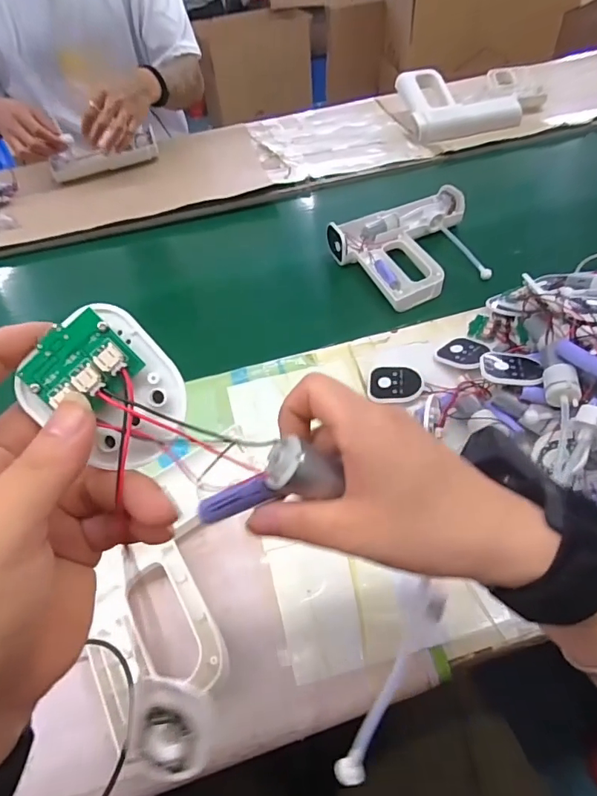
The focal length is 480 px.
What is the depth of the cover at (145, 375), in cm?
16.9
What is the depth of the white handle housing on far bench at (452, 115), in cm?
96.0
